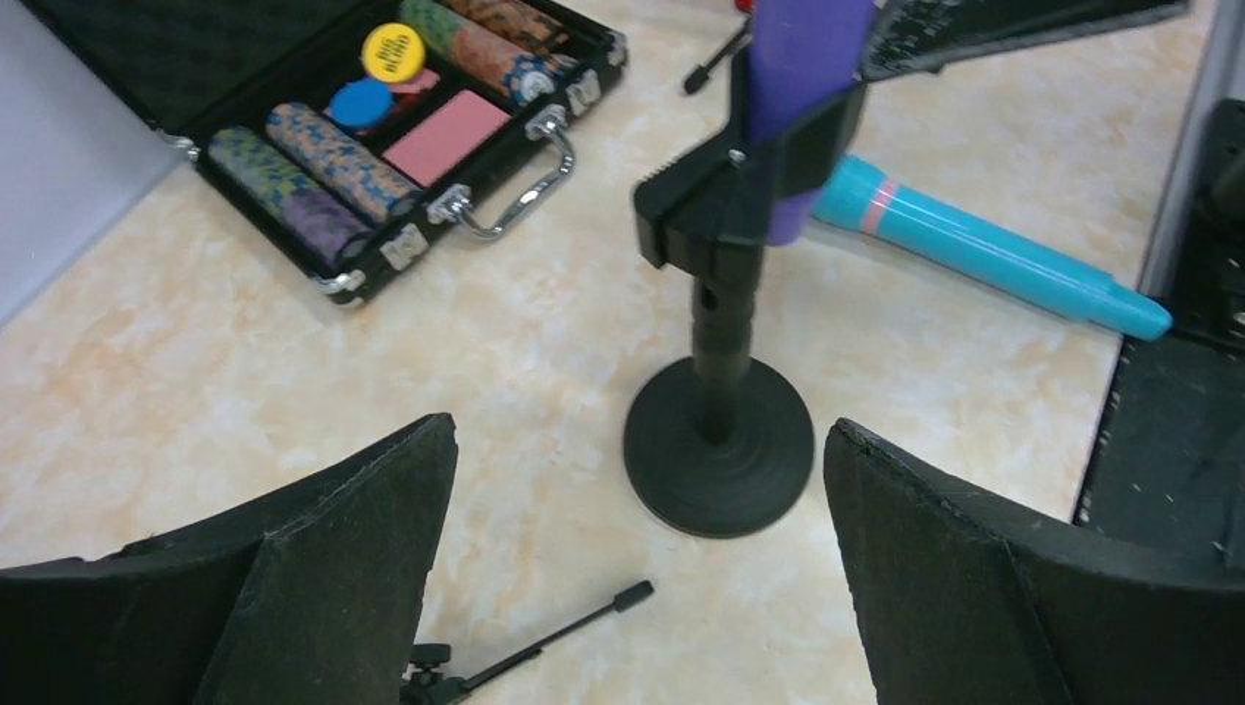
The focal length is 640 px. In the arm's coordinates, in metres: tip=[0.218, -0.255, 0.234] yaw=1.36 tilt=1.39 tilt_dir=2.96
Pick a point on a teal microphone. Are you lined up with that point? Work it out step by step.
Teal microphone: pixel (866, 204)
Where the gripper would land, going straight down: (692, 592)
Error right in the image ≈ 0.122 m
Error up in the image ≈ 0.222 m
Image right, in the arm's axes = (cos(yaw), sin(yaw)) = (cos(1.36), sin(1.36)) = (0.209, 0.978)
Image up, in the arm's axes = (-sin(yaw), cos(yaw)) = (-0.978, 0.209)
Move = error right × image right + error up × image up = 0.122 × (0.209, 0.978) + 0.222 × (-0.978, 0.209) = (-0.192, 0.166) m
Target = tip + move = (0.218, -0.255) + (-0.192, 0.166) = (0.026, -0.089) m
Distance to move = √((-0.192)² + 0.166²) = 0.254 m
Lined up (within 0.02 m)? 0.254 ≥ 0.02, so no
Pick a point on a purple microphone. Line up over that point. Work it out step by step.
Purple microphone: pixel (811, 33)
Where the gripper would land, going straight down: (692, 592)
Error right in the image ≈ 0.052 m
Error up in the image ≈ 0.099 m
Image right, in the arm's axes = (cos(yaw), sin(yaw)) = (cos(1.36), sin(1.36)) = (0.209, 0.978)
Image up, in the arm's axes = (-sin(yaw), cos(yaw)) = (-0.978, 0.209)
Move = error right × image right + error up × image up = 0.052 × (0.209, 0.978) + 0.099 × (-0.978, 0.209) = (-0.086, 0.072) m
Target = tip + move = (0.218, -0.255) + (-0.086, 0.072) = (0.132, -0.183) m
Distance to move = √((-0.086)² + 0.072²) = 0.112 m
Lined up to begin with (within 0.02 m)? 0.112 ≥ 0.02, so no
